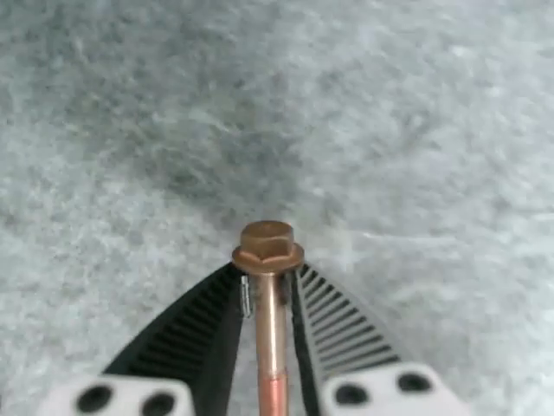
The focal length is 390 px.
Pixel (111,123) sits 126 millimetres from the camera.
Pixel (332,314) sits 100 millimetres from the camera.
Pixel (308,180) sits 136 millimetres from the camera.
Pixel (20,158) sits 128 millimetres from the camera.
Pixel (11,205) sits 133 millimetres from the camera.
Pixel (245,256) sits 117 millimetres from the camera.
